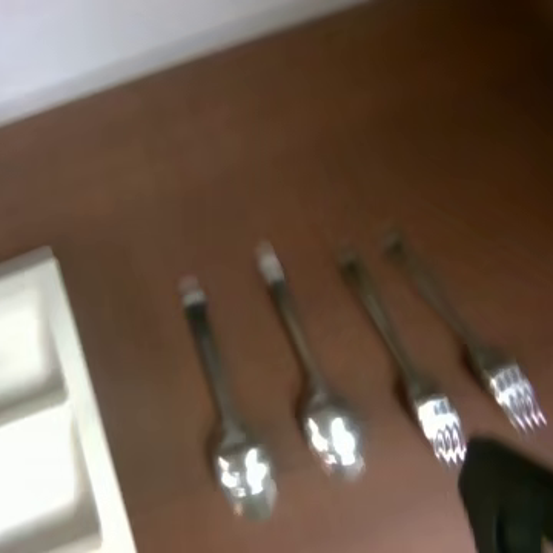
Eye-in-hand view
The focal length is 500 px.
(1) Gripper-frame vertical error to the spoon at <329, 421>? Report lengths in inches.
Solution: 7.7 inches down.
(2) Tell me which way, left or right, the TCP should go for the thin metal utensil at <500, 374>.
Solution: Right.
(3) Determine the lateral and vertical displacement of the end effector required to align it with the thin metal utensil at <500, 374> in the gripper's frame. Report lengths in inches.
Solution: 8.6 inches to the right; 6.2 inches down.
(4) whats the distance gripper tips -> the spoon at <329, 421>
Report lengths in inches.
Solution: 12.5 inches.
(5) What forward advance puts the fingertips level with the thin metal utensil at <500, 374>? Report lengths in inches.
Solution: 9.7 inches.
